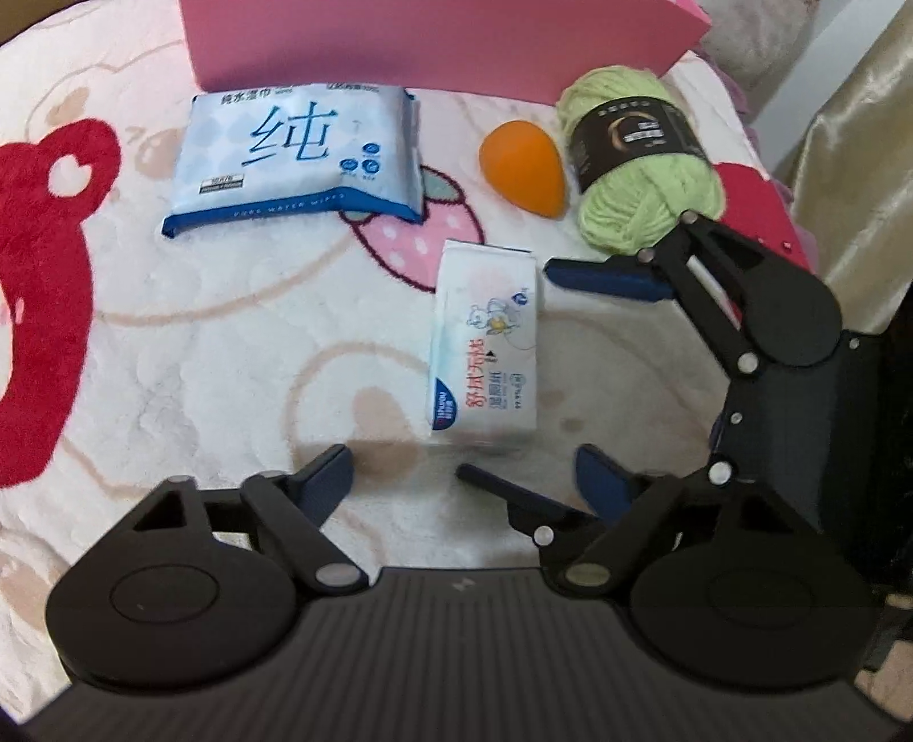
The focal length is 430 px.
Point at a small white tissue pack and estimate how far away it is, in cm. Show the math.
Pixel: (489, 349)
Edges: (431, 341), (536, 344)
Size in the image = √((536 - 431)² + (344 - 341)²) = 105 px
Actual size ≈ 4.2 cm
Depth = focal length · actual size / size in the image = 430 · 4.2 / 105 = 17.2 cm
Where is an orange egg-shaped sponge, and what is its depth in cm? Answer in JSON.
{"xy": [525, 165], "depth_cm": 18.4}
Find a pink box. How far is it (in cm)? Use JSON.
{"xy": [444, 45], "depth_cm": 18.1}
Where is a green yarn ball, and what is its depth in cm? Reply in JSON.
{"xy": [640, 155], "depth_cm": 16.9}
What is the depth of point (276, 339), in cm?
15.9
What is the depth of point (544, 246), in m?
0.207
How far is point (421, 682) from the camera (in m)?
0.037
